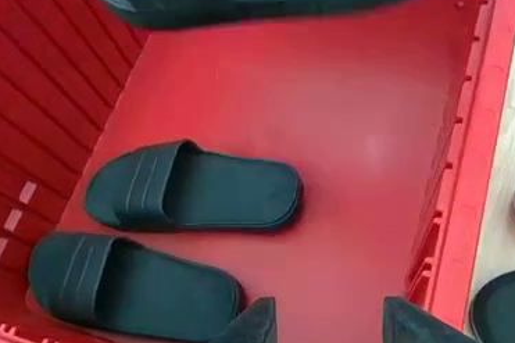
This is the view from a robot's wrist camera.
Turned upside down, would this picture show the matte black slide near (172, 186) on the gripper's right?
yes
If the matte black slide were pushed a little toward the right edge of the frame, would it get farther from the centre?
no
